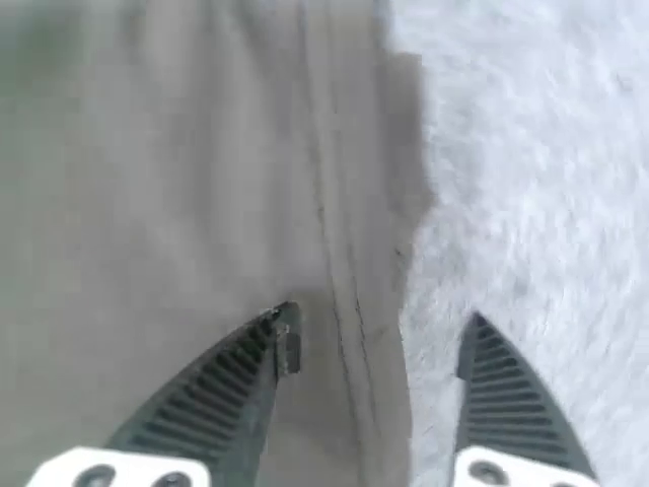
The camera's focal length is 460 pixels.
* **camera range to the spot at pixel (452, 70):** 16.9 cm
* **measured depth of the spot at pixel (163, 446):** 8.4 cm
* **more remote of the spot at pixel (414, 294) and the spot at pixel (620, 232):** the spot at pixel (620, 232)
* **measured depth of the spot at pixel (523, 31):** 17.9 cm
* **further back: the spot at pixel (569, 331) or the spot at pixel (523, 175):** the spot at pixel (569, 331)
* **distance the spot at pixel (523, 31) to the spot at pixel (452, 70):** 3.7 cm
